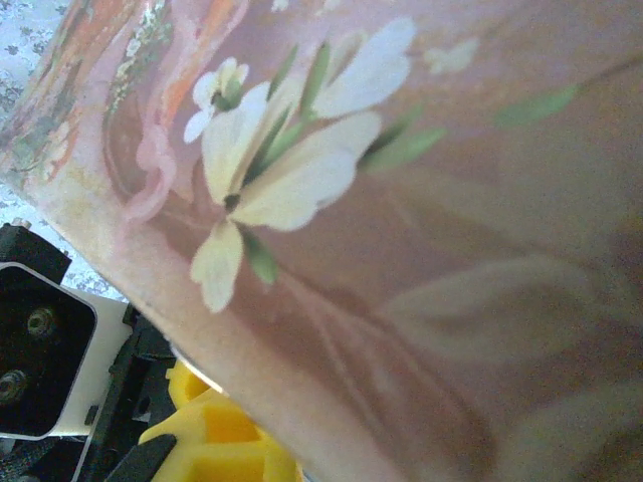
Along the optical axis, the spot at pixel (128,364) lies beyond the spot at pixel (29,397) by 1.2 inches.
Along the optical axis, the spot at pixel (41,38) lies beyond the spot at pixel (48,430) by 16.4 inches.
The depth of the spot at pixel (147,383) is 5.8 inches.
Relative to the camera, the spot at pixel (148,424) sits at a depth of 5.4 inches.
